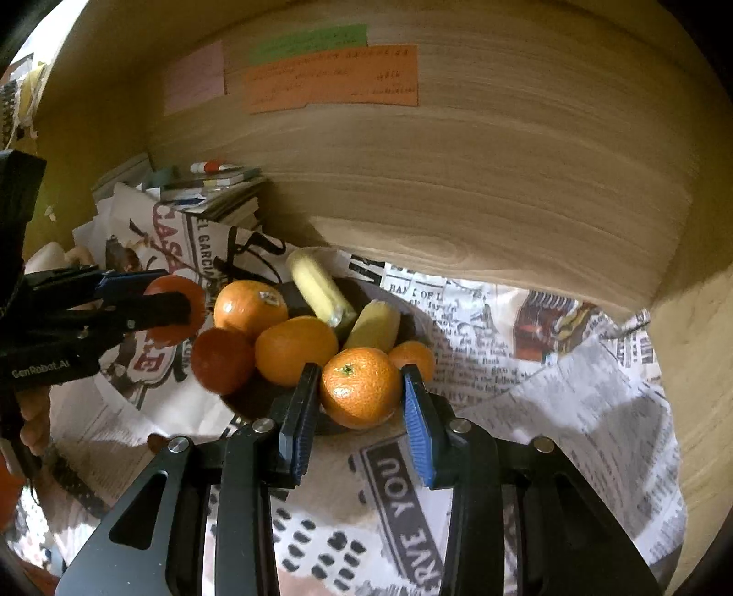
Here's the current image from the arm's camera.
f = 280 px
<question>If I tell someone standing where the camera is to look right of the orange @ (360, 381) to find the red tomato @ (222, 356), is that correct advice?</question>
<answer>no</answer>
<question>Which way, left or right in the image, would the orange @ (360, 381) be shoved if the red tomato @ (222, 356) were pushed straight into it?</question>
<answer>right</answer>
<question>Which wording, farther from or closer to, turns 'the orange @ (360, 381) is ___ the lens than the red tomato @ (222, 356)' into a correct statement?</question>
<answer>closer to</answer>
